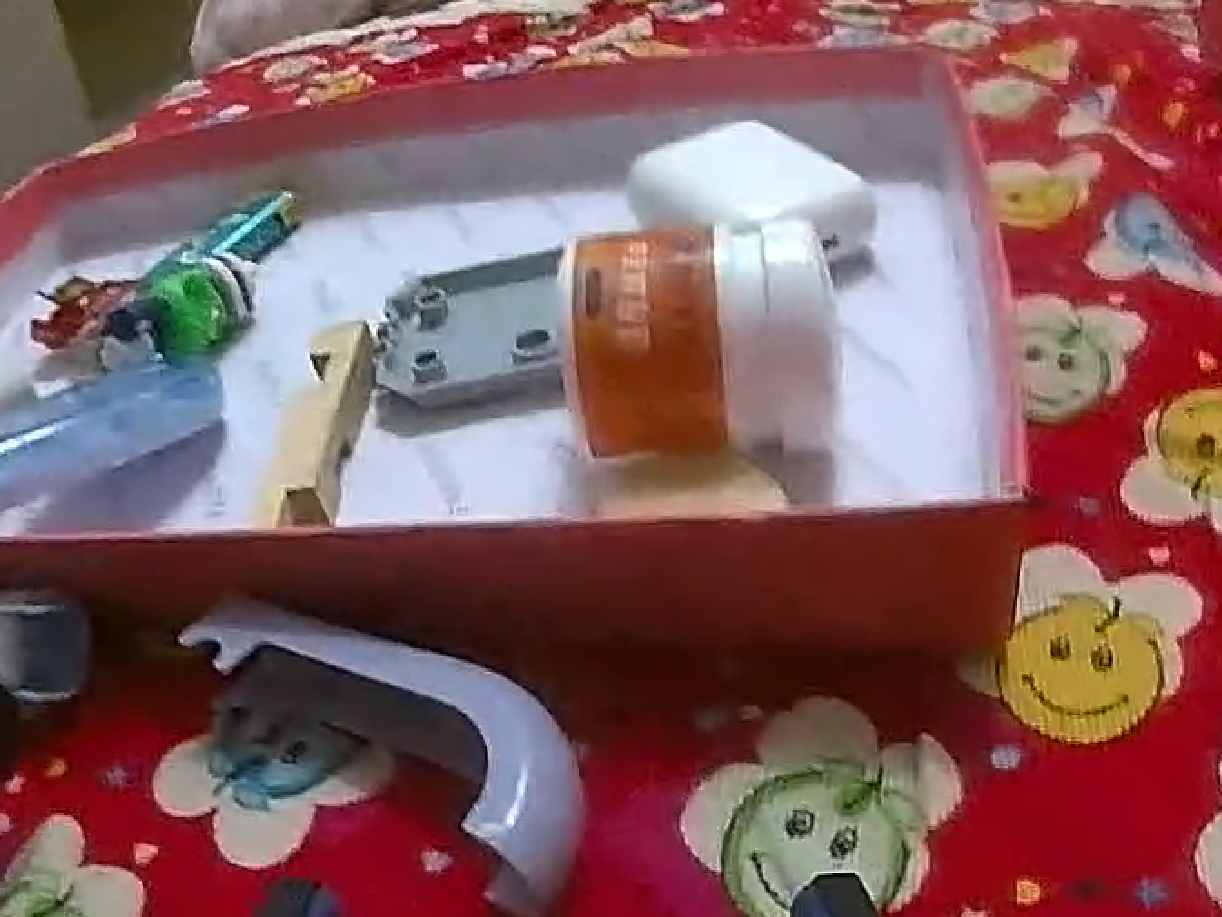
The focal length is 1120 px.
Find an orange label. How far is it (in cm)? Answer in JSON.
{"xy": [647, 325], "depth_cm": 17.1}
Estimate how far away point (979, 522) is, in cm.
14.0
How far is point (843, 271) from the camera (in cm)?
23.5
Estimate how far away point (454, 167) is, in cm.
29.6
